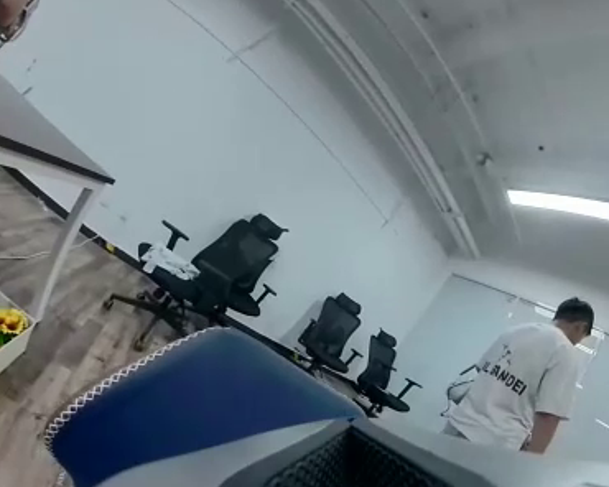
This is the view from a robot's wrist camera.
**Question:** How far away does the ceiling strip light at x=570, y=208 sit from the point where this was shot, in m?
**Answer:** 1.515m

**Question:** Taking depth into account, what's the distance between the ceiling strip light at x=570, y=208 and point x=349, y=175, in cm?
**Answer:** 229.7cm

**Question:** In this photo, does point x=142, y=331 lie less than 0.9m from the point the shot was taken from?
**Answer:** No

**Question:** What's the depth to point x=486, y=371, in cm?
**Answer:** 82.8cm

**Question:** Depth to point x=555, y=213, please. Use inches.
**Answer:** 97.5in

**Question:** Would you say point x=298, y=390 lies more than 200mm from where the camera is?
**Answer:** Yes

